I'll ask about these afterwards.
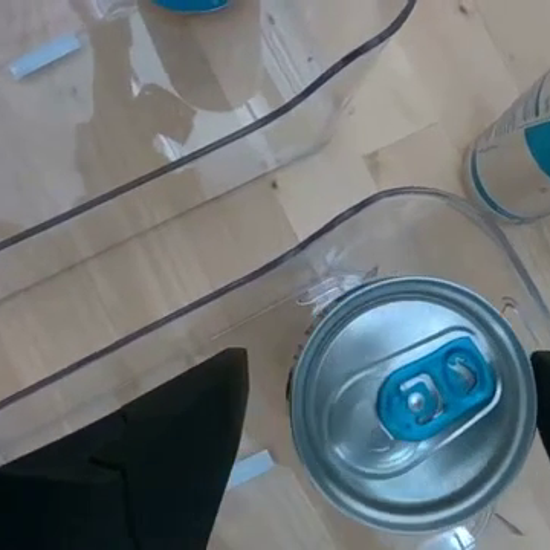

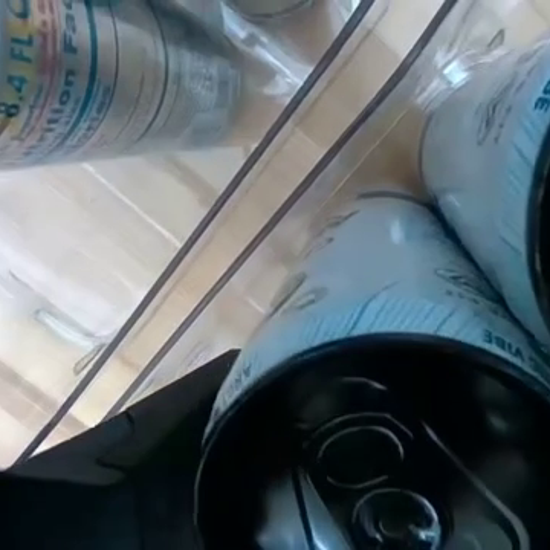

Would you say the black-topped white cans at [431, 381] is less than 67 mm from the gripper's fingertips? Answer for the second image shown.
yes
